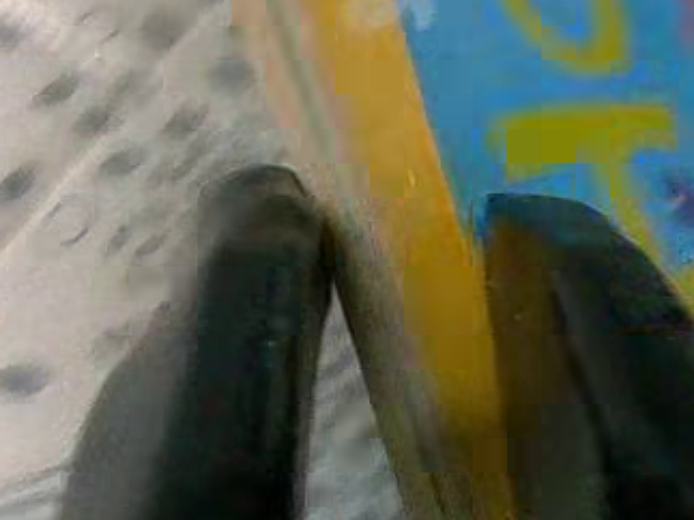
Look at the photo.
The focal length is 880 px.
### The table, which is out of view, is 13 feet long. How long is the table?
13 feet

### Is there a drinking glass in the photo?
No, there isn't.

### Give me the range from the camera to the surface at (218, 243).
3.1 inches.

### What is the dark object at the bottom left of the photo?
It looks like one of the gripper's fingers.

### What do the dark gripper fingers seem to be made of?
Rubber or plastic, it seems.

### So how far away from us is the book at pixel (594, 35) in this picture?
5.5 inches.

